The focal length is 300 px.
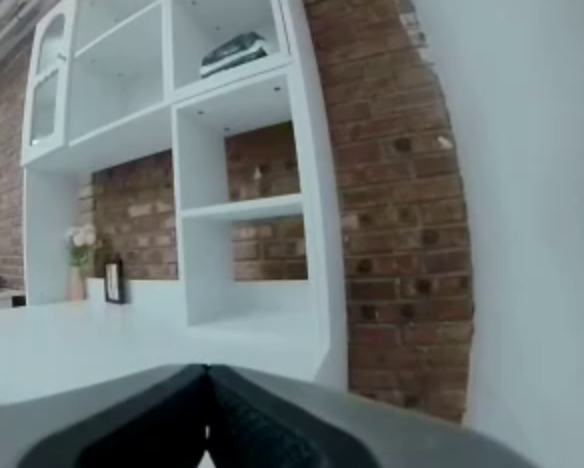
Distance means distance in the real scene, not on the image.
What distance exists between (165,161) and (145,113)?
38.8 centimetres

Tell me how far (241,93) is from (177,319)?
575mm

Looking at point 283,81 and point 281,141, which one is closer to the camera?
point 283,81

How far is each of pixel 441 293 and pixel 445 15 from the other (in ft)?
2.15

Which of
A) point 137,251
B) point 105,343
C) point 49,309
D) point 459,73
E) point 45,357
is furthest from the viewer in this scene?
point 137,251

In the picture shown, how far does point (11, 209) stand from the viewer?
1364mm

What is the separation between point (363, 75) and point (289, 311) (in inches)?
26.98

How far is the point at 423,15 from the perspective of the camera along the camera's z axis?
72.5cm

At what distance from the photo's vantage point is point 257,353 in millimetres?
497

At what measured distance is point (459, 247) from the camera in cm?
76.9

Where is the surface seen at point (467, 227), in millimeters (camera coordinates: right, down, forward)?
(448, -13, 761)

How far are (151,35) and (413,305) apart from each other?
1.10m

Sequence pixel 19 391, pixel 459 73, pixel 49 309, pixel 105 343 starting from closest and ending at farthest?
pixel 19 391, pixel 105 343, pixel 459 73, pixel 49 309

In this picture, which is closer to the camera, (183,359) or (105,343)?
(183,359)

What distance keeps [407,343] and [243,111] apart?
0.73 m

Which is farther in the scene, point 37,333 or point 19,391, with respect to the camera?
point 37,333

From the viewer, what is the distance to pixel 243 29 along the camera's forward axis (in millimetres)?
827

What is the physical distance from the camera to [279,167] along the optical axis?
0.89 metres

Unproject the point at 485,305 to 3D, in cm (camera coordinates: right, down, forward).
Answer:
(44.8, 16.3, 67.3)

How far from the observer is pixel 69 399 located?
5.8 cm

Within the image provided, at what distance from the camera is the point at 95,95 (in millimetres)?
834

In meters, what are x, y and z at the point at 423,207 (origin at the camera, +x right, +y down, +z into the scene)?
(0.342, -0.066, 0.793)

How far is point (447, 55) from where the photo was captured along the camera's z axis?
656mm
